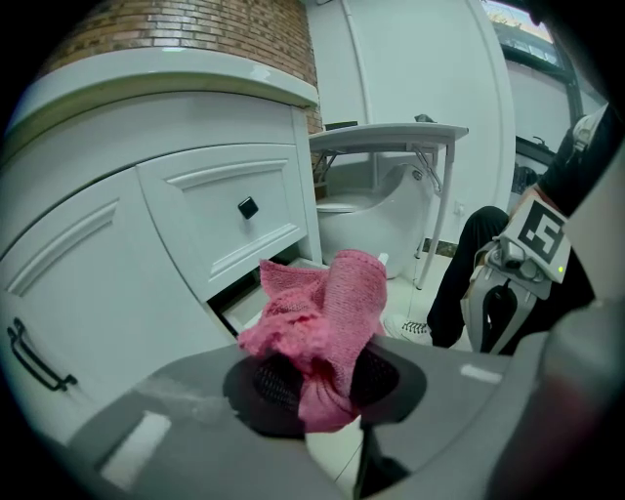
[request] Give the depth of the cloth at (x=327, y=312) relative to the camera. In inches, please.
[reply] 2.9 in
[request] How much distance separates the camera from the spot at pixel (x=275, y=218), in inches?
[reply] 11.7 in
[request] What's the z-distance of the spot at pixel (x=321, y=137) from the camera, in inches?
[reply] 19.7 in
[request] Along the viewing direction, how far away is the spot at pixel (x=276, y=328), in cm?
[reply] 6.5 cm
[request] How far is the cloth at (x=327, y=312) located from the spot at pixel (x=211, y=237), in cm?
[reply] 21.4 cm
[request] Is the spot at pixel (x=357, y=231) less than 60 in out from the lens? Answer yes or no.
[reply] yes
